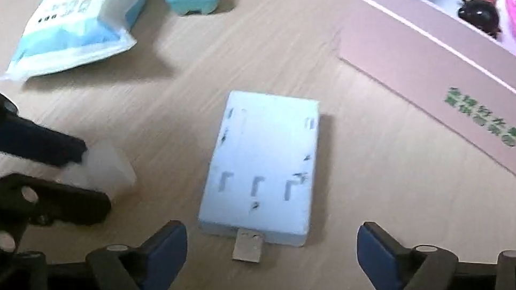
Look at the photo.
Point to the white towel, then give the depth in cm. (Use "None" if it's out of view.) None
